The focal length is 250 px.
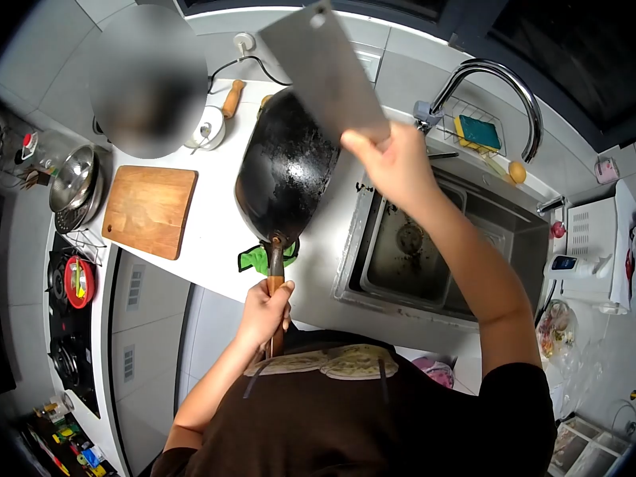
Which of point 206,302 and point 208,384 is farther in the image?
point 206,302

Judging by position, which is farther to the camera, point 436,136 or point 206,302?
point 206,302

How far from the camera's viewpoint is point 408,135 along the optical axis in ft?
0.69

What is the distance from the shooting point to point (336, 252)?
0.55 metres

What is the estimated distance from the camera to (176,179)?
56.9 centimetres

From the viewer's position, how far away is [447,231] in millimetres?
233

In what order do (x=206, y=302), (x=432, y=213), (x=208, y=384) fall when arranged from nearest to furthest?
(x=432, y=213)
(x=208, y=384)
(x=206, y=302)

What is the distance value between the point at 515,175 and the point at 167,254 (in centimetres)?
100.6

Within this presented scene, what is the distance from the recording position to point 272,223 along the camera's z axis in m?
0.33

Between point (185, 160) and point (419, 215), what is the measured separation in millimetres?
621

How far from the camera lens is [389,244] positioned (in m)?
0.69

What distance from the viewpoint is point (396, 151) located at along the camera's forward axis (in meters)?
0.22

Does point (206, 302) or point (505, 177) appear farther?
point (206, 302)

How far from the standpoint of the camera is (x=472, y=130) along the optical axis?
0.41 m

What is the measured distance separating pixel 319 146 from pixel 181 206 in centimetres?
44.8

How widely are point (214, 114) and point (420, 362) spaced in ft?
4.95

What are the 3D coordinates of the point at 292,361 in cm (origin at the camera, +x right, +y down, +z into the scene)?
(-2.8, 13.5, 24.4)

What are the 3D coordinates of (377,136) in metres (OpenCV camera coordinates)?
(0.062, -0.108, 0.238)

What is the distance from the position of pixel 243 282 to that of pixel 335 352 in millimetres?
357

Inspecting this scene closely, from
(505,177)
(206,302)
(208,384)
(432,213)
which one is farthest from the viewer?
(206,302)

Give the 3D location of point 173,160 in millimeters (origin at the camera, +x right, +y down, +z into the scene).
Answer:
(-417, -223, 587)

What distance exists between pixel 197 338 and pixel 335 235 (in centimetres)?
138.8

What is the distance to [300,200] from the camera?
11.85 inches
